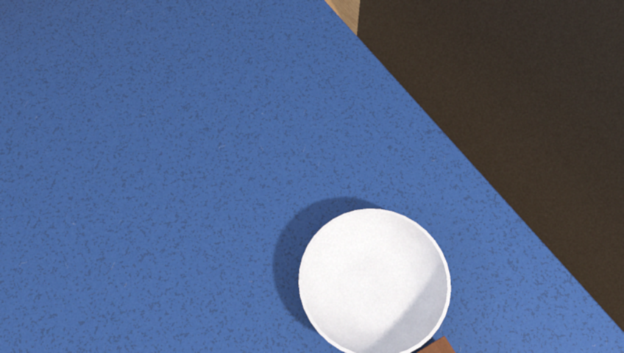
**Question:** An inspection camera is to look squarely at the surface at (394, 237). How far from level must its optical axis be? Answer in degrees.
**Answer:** Around 46°.

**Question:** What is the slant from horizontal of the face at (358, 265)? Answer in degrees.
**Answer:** Around 0°.

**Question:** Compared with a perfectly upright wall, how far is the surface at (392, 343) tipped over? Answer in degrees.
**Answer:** Around 40°.

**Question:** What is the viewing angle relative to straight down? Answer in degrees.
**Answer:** Around 24°.

